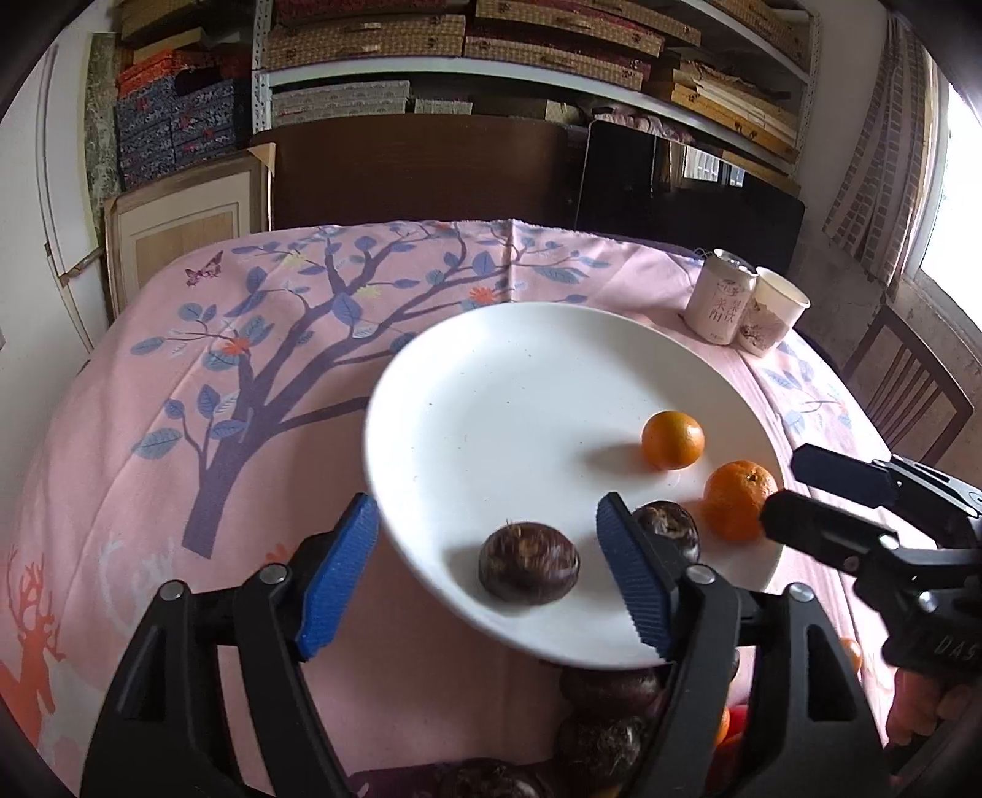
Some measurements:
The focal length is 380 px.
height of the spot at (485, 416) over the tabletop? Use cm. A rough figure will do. 0 centimetres.
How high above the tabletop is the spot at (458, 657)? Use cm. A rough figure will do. 0 centimetres.
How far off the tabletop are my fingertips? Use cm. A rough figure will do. 6 centimetres.
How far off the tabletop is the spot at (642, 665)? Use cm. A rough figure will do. 4 centimetres.
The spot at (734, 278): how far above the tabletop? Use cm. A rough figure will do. 7 centimetres.
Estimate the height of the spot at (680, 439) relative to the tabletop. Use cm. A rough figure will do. 3 centimetres.
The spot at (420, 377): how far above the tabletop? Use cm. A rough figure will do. 2 centimetres.
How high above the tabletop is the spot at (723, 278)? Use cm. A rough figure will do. 7 centimetres.
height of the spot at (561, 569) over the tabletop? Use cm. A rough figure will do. 3 centimetres.
